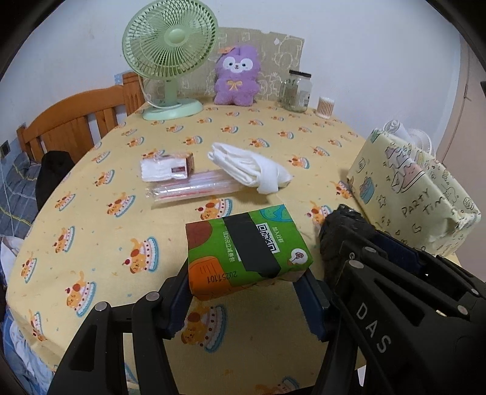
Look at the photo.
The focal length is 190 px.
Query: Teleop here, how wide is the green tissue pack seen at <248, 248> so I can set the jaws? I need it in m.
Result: 0.067 m
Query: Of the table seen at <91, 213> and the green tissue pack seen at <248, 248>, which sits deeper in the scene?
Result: the table
